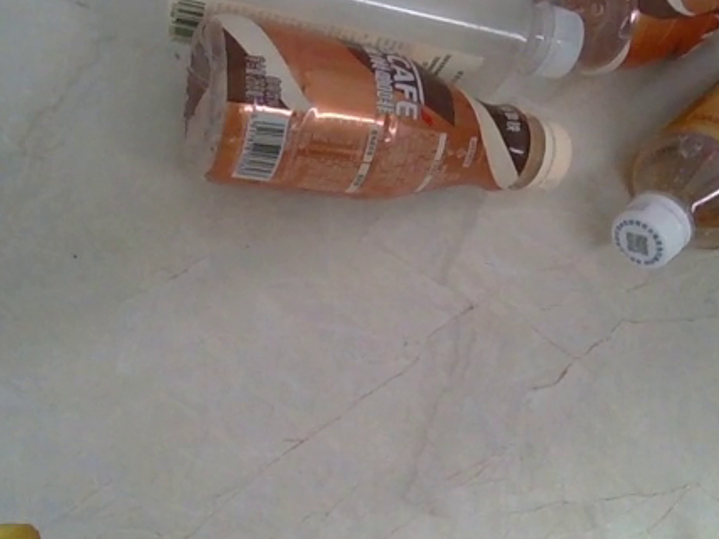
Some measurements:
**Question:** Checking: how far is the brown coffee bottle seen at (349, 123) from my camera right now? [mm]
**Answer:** Around 231 mm.

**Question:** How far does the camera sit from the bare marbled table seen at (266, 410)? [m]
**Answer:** 0.253 m, roughly.

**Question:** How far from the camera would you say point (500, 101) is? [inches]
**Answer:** That's 13.0 in.

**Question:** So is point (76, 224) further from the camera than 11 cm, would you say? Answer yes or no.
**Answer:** yes

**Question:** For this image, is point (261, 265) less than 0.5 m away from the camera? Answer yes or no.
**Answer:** yes

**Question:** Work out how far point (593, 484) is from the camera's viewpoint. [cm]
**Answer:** 29.0 cm from the camera.

